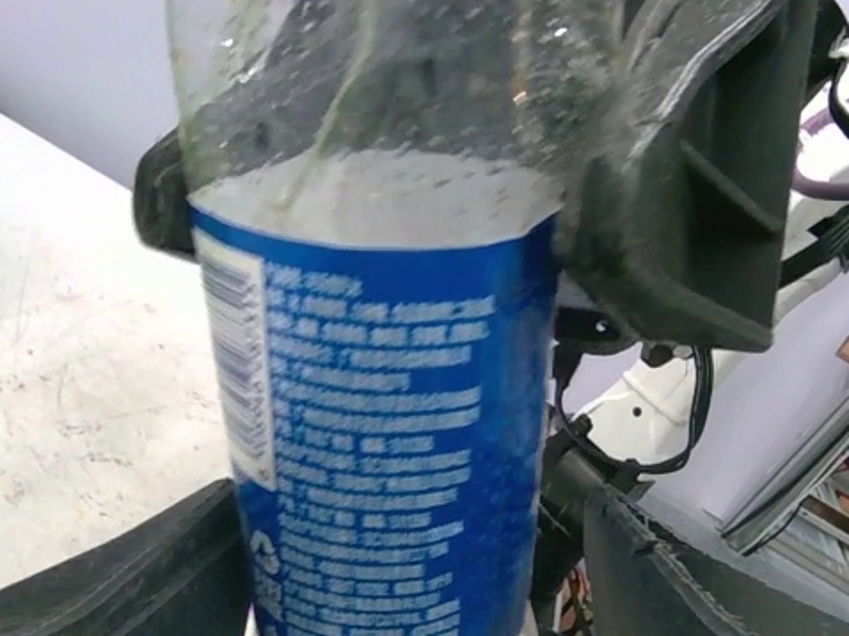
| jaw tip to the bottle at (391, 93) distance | 8.1 centimeters |
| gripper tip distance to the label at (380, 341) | 5.9 centimeters |
